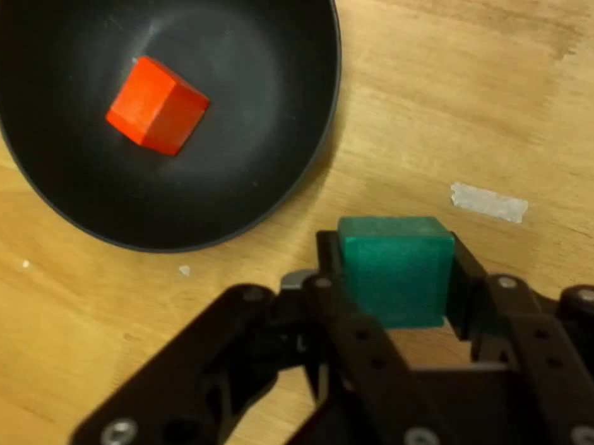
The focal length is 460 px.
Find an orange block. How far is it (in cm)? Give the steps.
Position in the image: (154, 104)
Edge pixels: (122, 86), (191, 132)
Apparent size = sqrt((191 - 122)^2 + (132 - 86)^2) = 83 px
Actual size ≈ 4.3 cm
Depth = focal length * actual size / apparent size = 460 * 4.3 / 83 = 23.8 cm
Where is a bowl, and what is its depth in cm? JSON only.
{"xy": [242, 158], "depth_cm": 26.8}
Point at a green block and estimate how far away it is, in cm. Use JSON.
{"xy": [396, 278], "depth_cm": 15.0}
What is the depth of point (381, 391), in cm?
8.0
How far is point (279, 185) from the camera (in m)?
0.231
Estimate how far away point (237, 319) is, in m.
0.108
